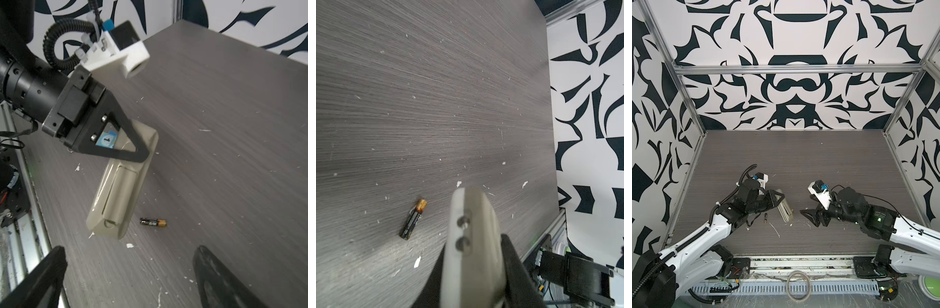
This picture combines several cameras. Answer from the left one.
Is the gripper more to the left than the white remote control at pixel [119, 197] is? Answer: No.
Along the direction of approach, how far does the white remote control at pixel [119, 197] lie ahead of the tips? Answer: Close to 93 millimeters.
